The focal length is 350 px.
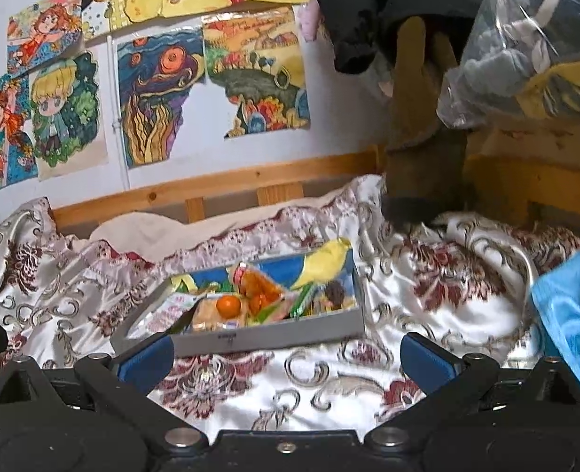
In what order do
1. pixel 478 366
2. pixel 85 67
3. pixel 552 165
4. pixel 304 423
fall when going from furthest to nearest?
pixel 85 67
pixel 552 165
pixel 304 423
pixel 478 366

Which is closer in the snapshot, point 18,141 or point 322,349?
point 322,349

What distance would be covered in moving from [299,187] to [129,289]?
488 mm

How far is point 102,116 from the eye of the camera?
0.856m

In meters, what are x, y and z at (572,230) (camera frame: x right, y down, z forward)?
(0.340, -0.011, 0.323)

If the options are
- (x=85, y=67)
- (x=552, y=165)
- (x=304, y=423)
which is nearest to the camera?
(x=304, y=423)

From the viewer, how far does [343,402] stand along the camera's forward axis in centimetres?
30.8

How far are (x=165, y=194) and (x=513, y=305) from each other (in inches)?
31.77

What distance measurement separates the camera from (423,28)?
46.2 cm

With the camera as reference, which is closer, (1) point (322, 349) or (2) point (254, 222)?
(1) point (322, 349)

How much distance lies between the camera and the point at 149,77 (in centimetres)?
85.0

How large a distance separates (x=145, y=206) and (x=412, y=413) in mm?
911

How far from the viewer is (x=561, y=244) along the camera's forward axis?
30.4cm

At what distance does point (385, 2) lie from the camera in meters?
0.498

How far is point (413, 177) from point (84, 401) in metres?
0.530

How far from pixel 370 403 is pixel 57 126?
1.055 m

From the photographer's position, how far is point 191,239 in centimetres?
81.3

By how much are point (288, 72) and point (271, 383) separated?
802 millimetres

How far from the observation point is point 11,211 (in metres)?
0.871

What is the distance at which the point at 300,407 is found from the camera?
1.034 feet

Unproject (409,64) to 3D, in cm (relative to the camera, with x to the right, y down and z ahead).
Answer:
(18.7, -27.1, 48.6)

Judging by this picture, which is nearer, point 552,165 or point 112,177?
point 552,165

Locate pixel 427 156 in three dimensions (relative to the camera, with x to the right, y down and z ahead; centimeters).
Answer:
(21.1, -12.5, 50.5)
